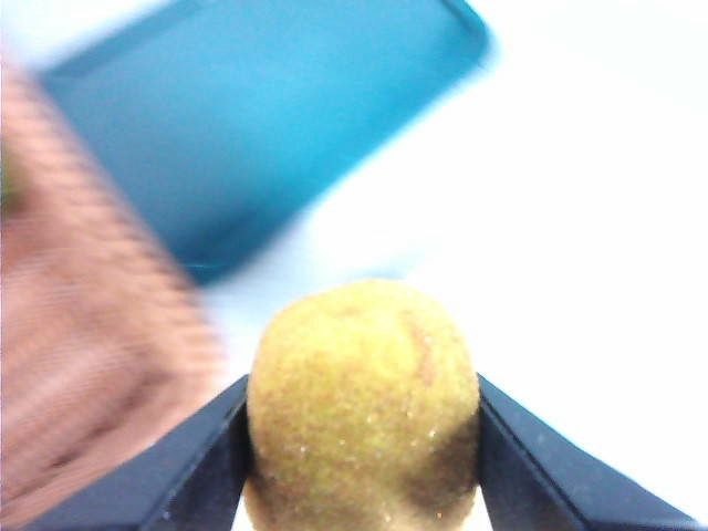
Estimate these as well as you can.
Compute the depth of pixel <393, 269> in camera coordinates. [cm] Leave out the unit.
30.4
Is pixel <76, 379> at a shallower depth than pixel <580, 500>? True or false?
false
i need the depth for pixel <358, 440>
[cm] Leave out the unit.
8.7
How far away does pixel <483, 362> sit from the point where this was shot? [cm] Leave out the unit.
30.2
